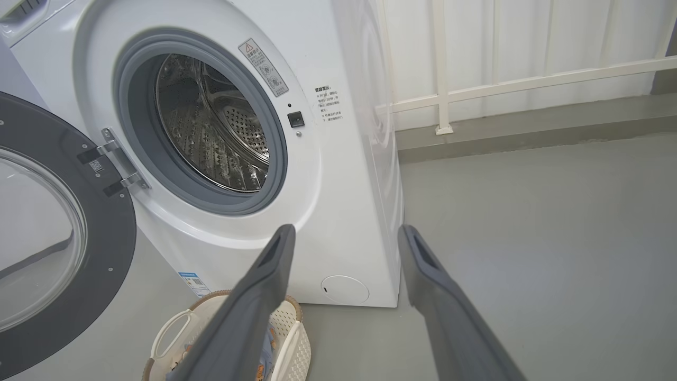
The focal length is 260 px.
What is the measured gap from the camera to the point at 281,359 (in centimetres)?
39.1

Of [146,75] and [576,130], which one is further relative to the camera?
[576,130]

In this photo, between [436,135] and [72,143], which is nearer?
[72,143]

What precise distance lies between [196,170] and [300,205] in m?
0.295

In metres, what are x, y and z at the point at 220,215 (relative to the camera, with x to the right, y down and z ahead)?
(-0.244, 0.054, 0.538)

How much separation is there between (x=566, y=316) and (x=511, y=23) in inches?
35.89

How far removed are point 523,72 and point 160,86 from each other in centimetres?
114.5

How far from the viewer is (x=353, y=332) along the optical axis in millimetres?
544

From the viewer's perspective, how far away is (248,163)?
69.8 centimetres

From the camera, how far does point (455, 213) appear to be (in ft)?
2.511

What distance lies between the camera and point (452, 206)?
791 millimetres

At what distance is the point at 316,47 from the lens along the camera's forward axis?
0.303 metres

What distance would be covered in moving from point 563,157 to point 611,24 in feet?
1.516

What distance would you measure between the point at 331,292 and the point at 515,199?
0.595m

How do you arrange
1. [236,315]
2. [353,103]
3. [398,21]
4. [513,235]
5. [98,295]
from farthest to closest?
[398,21] > [513,235] > [98,295] > [353,103] > [236,315]

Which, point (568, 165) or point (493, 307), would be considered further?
point (568, 165)

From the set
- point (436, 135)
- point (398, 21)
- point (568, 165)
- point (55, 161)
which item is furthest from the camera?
point (436, 135)

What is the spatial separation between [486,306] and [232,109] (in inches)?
31.16

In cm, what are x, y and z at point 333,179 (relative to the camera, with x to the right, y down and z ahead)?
(-0.7, -1.6, 39.8)

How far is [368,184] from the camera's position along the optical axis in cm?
38.8

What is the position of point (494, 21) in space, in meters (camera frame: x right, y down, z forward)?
(0.531, -0.571, 0.848)

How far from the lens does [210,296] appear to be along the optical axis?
555 mm

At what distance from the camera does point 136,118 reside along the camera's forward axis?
0.472 meters
